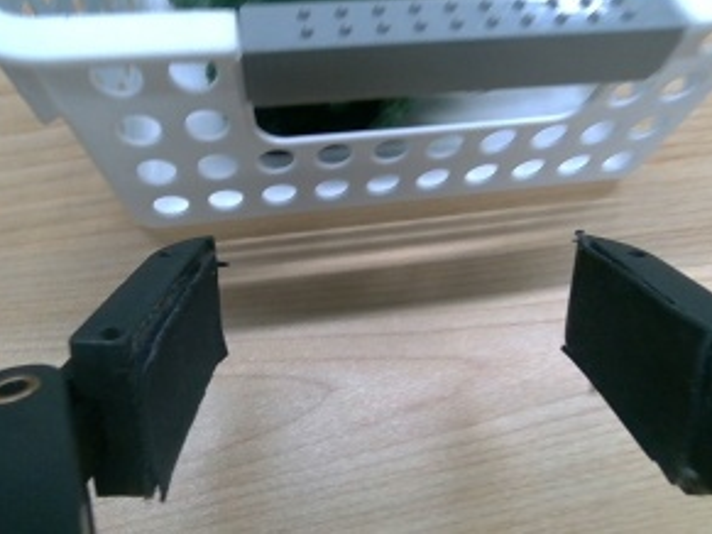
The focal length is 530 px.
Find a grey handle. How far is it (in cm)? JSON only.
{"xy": [395, 47], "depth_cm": 8.9}
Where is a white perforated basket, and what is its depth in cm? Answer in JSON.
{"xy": [463, 150], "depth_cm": 13.8}
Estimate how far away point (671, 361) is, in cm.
7.4
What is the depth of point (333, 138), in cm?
12.4
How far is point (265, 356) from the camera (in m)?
0.139
